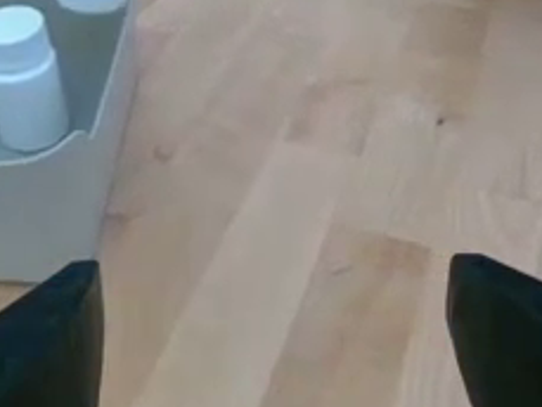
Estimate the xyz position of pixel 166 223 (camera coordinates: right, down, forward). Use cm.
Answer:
(-5.1, 0.9, 37.3)

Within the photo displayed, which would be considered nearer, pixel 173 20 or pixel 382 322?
pixel 382 322

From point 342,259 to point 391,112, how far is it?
112mm

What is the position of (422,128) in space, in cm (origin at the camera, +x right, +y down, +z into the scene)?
(8.1, -4.1, 42.2)

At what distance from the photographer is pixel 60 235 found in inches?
12.85

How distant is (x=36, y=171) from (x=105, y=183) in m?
0.064

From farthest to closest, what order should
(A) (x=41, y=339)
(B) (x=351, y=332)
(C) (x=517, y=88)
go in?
(C) (x=517, y=88)
(B) (x=351, y=332)
(A) (x=41, y=339)

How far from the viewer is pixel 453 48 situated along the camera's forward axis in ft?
1.565

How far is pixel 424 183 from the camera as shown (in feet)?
1.293

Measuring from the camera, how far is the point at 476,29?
1.614ft

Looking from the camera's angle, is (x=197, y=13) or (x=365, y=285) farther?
(x=197, y=13)

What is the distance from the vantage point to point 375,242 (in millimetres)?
365

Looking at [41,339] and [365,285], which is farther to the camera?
[365,285]

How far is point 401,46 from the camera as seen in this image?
477mm

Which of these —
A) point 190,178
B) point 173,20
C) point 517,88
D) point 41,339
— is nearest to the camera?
point 41,339

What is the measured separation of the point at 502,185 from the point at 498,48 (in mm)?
122

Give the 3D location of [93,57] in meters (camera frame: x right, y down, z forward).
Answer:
(-0.105, -0.086, 0.442)

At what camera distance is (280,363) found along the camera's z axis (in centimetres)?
31.9

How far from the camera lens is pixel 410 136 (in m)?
0.419

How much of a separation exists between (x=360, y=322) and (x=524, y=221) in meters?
0.101

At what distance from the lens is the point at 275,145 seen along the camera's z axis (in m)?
0.413

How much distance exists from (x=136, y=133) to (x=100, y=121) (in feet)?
0.309

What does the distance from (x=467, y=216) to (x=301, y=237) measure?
0.080 metres
